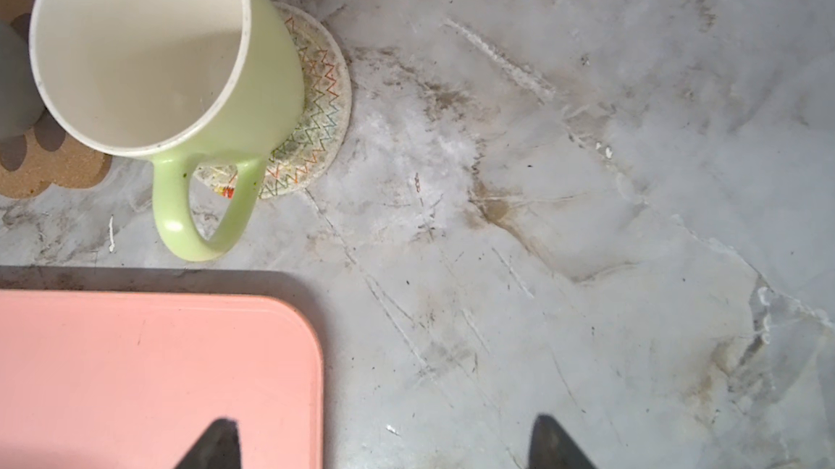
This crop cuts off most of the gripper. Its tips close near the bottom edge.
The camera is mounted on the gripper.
Aligning the TCP with the whitish patterned coaster at pixel (304,156) requires a shift to the left.
Horizontally, the paw-shaped coaster at pixel (43,159) is offset from the gripper to the left.
The along-axis distance from the fingertips to the whitish patterned coaster at pixel (304,156) works out to 7 inches.
